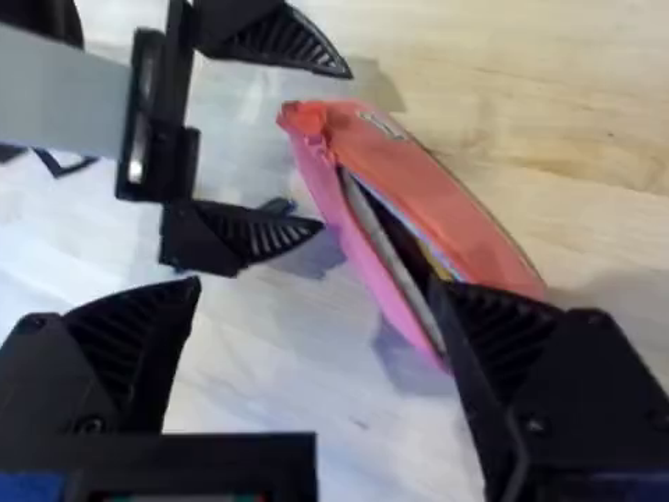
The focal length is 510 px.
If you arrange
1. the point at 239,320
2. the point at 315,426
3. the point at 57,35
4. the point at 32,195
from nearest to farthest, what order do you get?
the point at 57,35
the point at 315,426
the point at 239,320
the point at 32,195

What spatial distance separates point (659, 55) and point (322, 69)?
0.707 ft

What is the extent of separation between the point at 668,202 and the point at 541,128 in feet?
0.294

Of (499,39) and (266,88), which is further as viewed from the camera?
(266,88)

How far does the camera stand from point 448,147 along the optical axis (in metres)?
0.379

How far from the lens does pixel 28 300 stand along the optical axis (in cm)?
54.0

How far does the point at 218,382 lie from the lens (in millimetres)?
437

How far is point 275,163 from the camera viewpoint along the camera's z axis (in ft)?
1.430

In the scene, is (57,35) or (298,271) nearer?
(57,35)

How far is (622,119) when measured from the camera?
1.106 ft

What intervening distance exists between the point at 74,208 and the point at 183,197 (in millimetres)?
285

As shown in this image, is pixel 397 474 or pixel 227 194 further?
pixel 227 194

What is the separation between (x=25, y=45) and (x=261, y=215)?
15.4cm

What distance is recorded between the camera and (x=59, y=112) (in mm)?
257

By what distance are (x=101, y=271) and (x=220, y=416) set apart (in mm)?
197

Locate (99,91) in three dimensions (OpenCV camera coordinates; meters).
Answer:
(-0.129, -0.088, 0.273)

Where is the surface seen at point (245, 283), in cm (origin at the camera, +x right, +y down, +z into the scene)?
(-7.6, 2.8, 43.6)

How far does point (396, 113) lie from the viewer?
39.7cm

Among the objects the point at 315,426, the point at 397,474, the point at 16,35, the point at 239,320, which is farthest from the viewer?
the point at 239,320

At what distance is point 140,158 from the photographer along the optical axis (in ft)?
0.943

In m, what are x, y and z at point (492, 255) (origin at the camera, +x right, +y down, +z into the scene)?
(0.087, 0.003, 0.286)

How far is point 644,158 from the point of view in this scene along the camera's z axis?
1.083 feet
